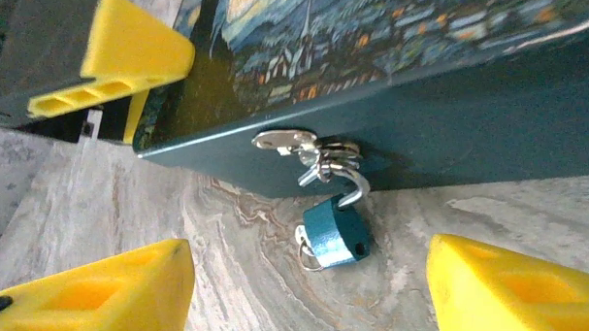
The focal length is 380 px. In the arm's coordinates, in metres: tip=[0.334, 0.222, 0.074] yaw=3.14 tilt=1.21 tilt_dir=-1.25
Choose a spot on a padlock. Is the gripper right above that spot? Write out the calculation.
Padlock: at (338, 235)
Spot straight below the gripper: (422, 292)
Error right in the image ≈ -0.021 m
Error up in the image ≈ 0.020 m
Image right, in the arm's axes = (cos(yaw), sin(yaw)) = (cos(3.14), sin(3.14)) = (-1.000, 0.002)
Image up, in the arm's axes = (-sin(yaw), cos(yaw)) = (-0.002, -1.000)
Move = error right * image right + error up * image up = -0.021 * (-1.000, 0.002) + 0.020 * (-0.002, -1.000) = (0.021, -0.020) m
New position = tip + move = (0.334, 0.222) + (0.021, -0.020) = (0.355, 0.202) m
Length of the move = sqrt(0.021^2 + (-0.020)^2) = 0.029 m
Lined up (within 0.02 m)? 0.029 >= 0.02, so no
